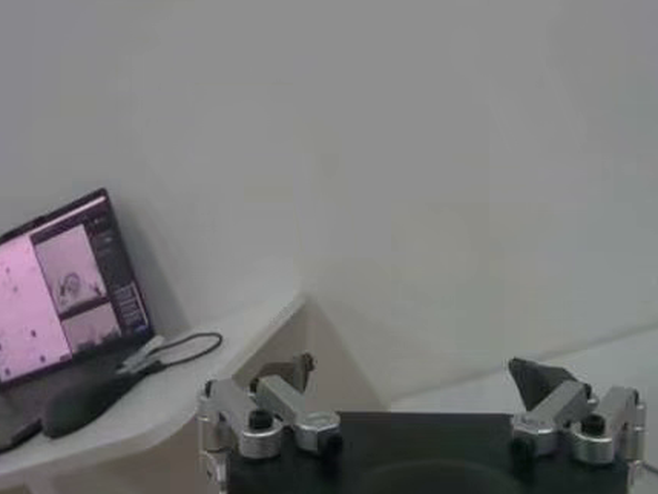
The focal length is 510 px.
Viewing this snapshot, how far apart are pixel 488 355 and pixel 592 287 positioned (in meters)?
0.17

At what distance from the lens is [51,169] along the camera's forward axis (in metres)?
0.87

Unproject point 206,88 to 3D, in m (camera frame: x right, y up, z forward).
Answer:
(-0.174, 0.229, 0.750)

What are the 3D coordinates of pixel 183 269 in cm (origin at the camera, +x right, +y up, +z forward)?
(-22.6, -3.5, 83.1)

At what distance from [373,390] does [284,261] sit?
0.24m

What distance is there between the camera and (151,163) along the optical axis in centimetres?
80.7

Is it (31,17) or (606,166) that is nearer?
(606,166)

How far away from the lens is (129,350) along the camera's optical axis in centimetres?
81.5

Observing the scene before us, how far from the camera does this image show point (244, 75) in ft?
2.38

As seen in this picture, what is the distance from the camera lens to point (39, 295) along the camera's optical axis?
0.90 metres

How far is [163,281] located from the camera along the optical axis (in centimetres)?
84.9

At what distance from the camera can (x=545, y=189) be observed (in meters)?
0.63

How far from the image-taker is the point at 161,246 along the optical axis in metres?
0.83

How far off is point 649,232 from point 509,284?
0.19 m

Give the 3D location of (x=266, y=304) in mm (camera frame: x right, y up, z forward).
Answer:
(-91, -85, 772)

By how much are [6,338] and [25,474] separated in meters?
0.49

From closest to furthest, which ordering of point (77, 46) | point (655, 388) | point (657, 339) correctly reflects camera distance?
point (655, 388)
point (657, 339)
point (77, 46)

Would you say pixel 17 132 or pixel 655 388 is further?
pixel 17 132

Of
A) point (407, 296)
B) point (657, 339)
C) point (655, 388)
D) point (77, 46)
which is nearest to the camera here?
point (655, 388)

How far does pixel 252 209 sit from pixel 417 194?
0.819 ft

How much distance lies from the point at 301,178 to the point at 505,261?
30.9 cm

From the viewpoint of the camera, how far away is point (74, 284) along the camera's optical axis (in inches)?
34.14

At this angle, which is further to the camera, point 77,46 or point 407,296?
point 77,46
